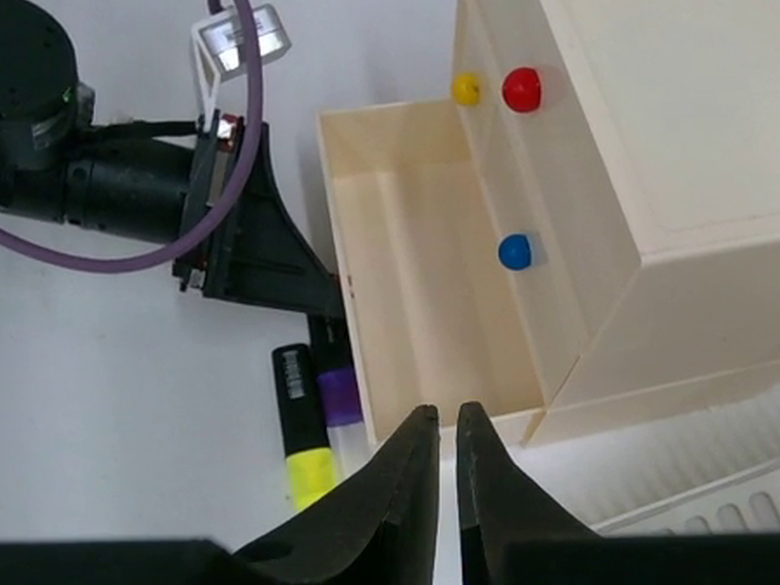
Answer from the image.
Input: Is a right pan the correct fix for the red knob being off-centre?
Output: yes
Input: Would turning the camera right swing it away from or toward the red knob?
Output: toward
